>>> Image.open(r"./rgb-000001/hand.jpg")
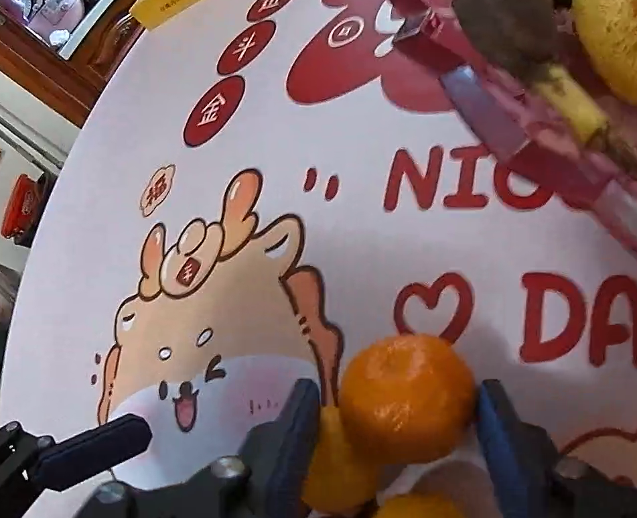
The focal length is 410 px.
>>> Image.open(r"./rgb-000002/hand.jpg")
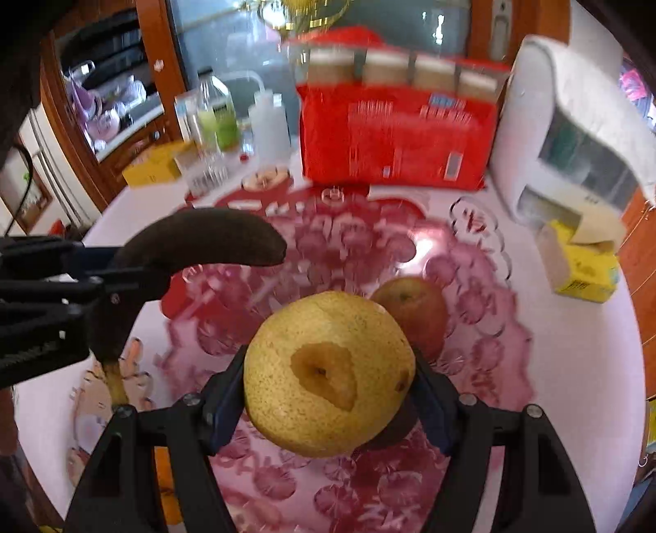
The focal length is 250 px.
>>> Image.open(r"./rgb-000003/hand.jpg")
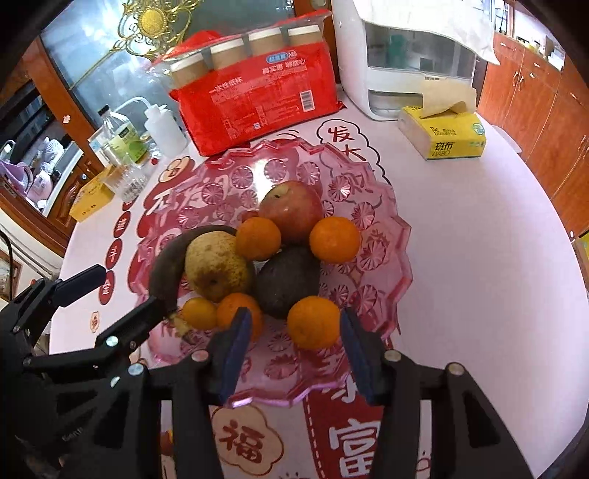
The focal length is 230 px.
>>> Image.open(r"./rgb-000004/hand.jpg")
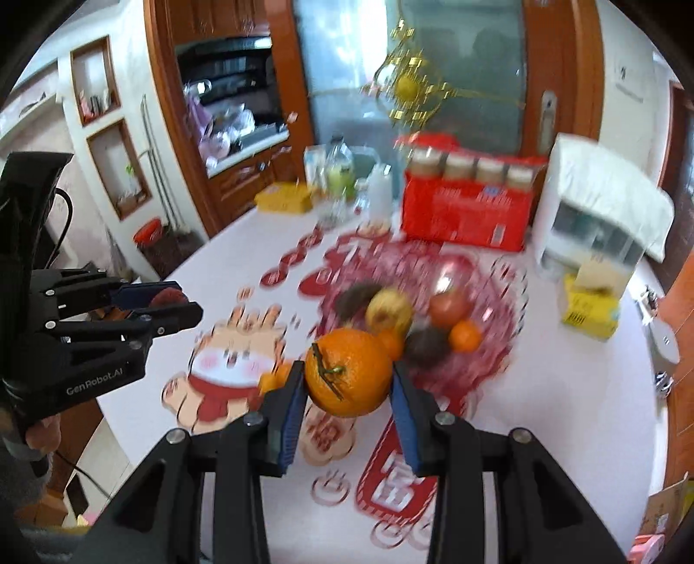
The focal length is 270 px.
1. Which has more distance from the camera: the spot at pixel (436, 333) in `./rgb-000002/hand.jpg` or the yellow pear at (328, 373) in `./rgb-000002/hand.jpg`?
The spot at pixel (436, 333) in `./rgb-000002/hand.jpg`.
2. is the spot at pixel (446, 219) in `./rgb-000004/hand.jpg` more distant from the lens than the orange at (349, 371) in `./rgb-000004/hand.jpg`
Yes.
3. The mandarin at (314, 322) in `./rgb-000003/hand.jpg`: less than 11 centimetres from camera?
No.
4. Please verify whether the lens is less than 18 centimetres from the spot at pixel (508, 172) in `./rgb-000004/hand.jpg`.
No.
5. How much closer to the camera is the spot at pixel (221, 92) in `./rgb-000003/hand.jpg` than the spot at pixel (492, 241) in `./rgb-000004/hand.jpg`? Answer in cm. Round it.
23 centimetres.
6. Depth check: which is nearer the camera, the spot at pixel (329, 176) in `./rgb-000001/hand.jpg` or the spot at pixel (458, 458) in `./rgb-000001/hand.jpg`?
The spot at pixel (458, 458) in `./rgb-000001/hand.jpg`.
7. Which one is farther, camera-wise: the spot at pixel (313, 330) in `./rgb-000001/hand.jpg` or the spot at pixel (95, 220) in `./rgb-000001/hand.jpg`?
The spot at pixel (95, 220) in `./rgb-000001/hand.jpg`.
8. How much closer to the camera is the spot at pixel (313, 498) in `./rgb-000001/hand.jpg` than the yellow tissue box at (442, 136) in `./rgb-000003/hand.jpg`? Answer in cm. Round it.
13 centimetres.
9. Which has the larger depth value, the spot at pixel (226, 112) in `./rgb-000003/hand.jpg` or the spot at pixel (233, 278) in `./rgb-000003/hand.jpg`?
The spot at pixel (226, 112) in `./rgb-000003/hand.jpg`.
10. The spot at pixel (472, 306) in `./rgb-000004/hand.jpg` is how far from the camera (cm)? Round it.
39 centimetres.
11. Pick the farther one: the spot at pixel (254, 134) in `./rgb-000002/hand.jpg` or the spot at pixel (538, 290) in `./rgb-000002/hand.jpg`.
The spot at pixel (254, 134) in `./rgb-000002/hand.jpg`.
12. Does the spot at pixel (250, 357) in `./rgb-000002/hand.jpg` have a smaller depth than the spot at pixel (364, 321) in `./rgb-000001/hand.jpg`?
Yes.
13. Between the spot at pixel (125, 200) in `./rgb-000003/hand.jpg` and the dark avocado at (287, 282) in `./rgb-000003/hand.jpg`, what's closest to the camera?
The dark avocado at (287, 282) in `./rgb-000003/hand.jpg`.
